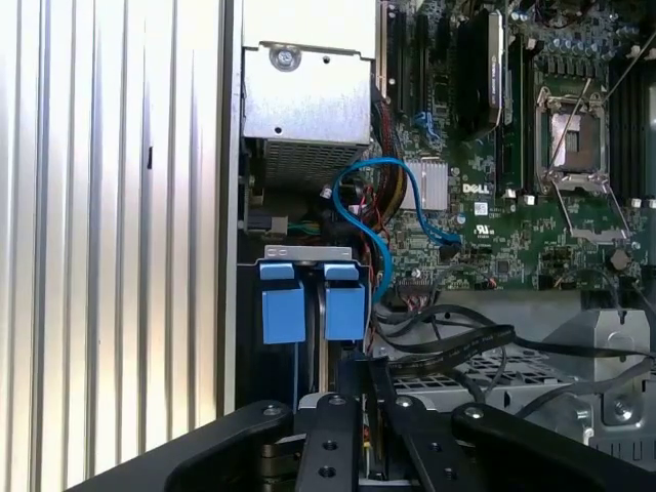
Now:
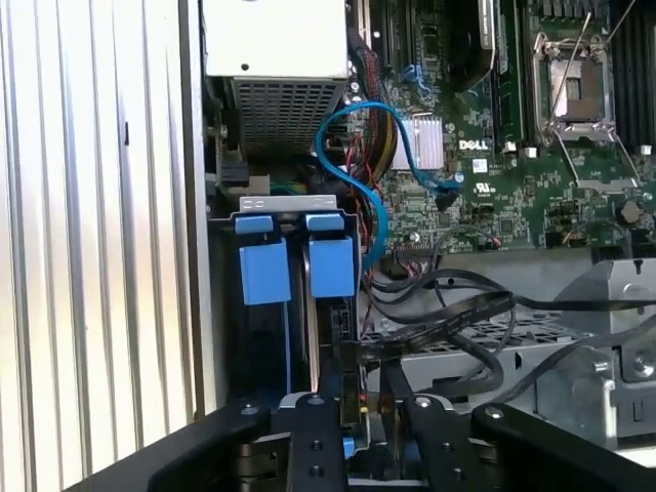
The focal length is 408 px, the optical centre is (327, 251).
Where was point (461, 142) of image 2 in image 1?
[465, 186]
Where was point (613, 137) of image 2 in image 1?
[606, 189]
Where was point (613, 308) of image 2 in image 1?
[597, 355]
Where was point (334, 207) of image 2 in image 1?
[349, 258]
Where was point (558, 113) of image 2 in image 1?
[556, 163]
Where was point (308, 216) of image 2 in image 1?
[326, 266]
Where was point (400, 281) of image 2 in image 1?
[399, 313]
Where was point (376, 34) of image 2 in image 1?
[391, 81]
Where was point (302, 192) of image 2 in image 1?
[317, 233]
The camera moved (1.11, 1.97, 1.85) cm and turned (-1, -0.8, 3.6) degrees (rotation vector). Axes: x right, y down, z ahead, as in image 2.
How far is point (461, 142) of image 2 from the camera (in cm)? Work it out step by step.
Match in image 1: (465, 186)
Lens distortion: small
With the camera's turn undone = (465, 186) rotated by (1, 0.8, -3.6) degrees = (467, 170)
Parallax in y = 170 - 142 = 28 px
Pixels from centre = 170 - 251 = -81 px
Depth = (focal length * move down - pixels from centre * move ahead) / parallax = (408 * 1.97 - (-81) * 1.85) / 28 = (803.76 - (-149.85)) / 28 = 953.61 / 28 = 34.1 cm
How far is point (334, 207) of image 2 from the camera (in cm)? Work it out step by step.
Match in image 1: (349, 258)
Lens distortion: small
With the camera's turn undone = (349, 258) rotated by (1, 0.8, -3.6) degrees = (355, 249)
Parallax in y = 249 - 207 = 42 px
Pixels from centre = 249 - 251 = -2 px
Depth = (focal length * move down - pixels from centre * move ahead) / parallax = (408 * 1.97 - (-2) * 1.85) / 42 = (803.76 - (-3.7)) / 42 = 807.46 / 42 = 19.2 cm
